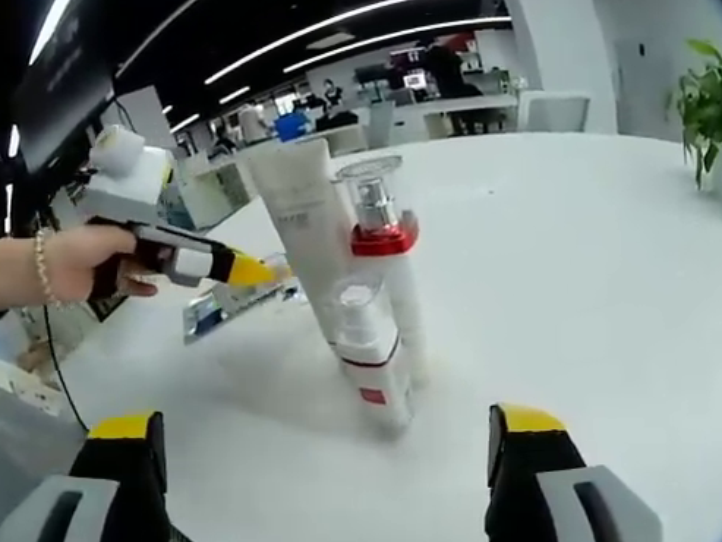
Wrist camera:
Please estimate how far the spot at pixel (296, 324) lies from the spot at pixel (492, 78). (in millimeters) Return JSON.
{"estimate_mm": 4148}

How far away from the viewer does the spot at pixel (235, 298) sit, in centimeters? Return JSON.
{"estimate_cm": 39.5}

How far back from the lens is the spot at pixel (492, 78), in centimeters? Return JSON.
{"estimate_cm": 312.5}

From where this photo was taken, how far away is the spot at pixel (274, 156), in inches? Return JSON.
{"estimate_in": 7.1}

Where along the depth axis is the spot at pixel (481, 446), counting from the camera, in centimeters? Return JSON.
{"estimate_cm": 17.4}

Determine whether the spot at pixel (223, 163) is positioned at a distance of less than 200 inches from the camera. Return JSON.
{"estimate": true}

